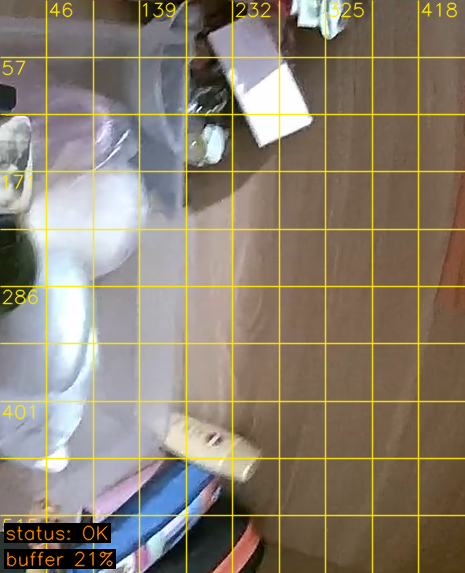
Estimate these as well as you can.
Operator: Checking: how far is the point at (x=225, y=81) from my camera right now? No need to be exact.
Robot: 29 cm.
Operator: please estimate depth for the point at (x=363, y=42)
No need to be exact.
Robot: 31 cm.
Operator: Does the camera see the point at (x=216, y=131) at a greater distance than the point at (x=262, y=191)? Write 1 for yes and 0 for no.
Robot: 0
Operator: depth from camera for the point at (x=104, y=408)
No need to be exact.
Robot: 36 cm.
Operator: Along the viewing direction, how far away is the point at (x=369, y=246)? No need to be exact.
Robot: 36 cm.
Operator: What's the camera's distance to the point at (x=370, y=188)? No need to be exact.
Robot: 35 cm.
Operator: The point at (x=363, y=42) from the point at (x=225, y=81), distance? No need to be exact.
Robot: 10 cm.
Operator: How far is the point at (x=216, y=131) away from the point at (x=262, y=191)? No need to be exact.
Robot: 8 cm.
